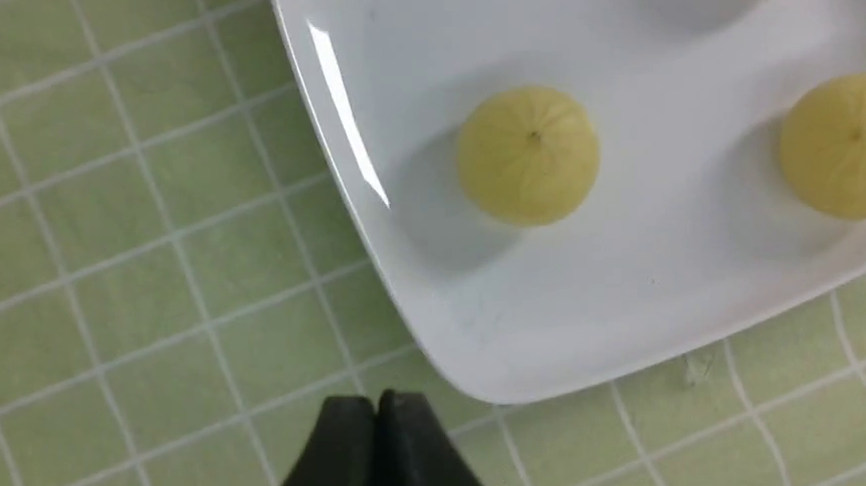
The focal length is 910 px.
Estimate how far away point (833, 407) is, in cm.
40.0
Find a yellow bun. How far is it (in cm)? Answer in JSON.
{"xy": [525, 140], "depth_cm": 34.7}
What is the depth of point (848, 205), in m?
0.372
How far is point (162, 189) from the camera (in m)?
0.413
